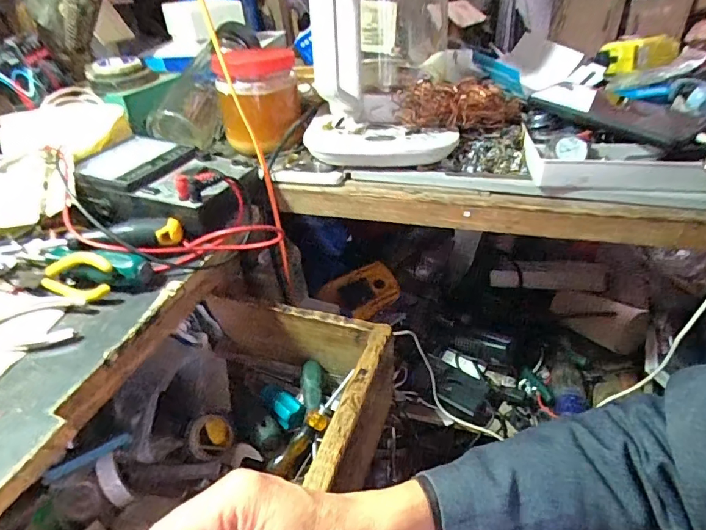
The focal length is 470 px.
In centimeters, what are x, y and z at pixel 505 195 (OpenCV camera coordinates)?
(15.0, -6.9, 46.3)

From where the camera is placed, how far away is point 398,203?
486mm

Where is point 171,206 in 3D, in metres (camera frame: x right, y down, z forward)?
(-0.167, -0.054, 0.437)

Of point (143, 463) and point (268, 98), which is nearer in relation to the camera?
point (143, 463)

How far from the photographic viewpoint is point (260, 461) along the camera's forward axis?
1.443 feet

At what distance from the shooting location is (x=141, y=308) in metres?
0.38

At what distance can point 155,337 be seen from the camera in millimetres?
441

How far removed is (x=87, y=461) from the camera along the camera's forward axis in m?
0.41

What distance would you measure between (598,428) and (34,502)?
0.45 metres

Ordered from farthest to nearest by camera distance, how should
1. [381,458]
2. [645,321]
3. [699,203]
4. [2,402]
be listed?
[381,458], [645,321], [699,203], [2,402]

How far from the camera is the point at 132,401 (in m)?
0.47

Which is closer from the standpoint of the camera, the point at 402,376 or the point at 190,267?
the point at 190,267

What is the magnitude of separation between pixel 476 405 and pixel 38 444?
0.57 meters

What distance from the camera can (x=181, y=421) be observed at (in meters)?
0.48

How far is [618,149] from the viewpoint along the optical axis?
0.45 meters

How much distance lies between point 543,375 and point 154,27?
3.000ft

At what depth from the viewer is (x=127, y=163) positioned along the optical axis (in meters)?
0.48

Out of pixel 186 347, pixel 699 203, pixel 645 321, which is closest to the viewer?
pixel 699 203

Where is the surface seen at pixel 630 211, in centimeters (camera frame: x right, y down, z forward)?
(25.2, -4.8, 42.6)

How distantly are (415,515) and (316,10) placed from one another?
0.44m

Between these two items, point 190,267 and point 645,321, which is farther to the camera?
point 645,321

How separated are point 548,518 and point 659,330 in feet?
1.59

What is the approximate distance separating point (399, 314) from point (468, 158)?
1.292 feet
